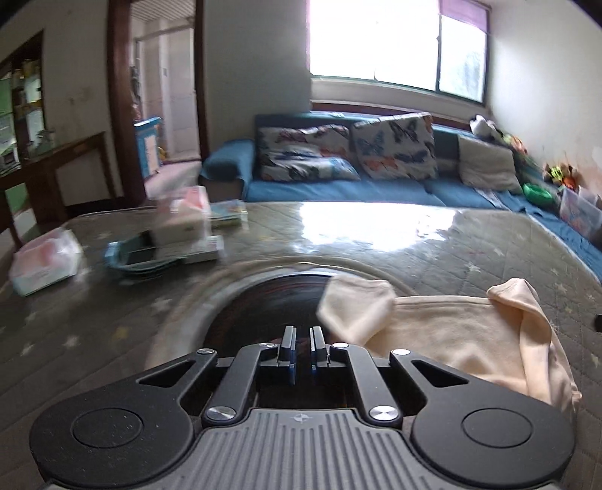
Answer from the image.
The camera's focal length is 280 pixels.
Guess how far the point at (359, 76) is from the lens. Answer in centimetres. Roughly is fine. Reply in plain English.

The point at (359, 76) appears at a camera distance of 225 cm.

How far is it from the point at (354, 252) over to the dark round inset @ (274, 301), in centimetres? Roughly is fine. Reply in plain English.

From the point at (354, 252) to the dark round inset @ (274, 301) it is 15 cm.

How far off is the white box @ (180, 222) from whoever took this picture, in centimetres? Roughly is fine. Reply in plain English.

The white box @ (180, 222) has a depth from the camera of 38 cm.

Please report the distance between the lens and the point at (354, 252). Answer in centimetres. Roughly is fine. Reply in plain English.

The distance from the camera to the point at (354, 252) comes out to 41 cm.

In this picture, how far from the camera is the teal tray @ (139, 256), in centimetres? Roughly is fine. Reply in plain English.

The distance between the lens and the teal tray @ (139, 256) is 37 cm.

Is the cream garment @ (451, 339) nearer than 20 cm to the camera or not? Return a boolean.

False

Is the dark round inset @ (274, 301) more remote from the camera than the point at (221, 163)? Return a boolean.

False

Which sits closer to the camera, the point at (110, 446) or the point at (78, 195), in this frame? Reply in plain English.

Of the point at (110, 446) and the point at (78, 195), the lower depth value goes to the point at (110, 446).

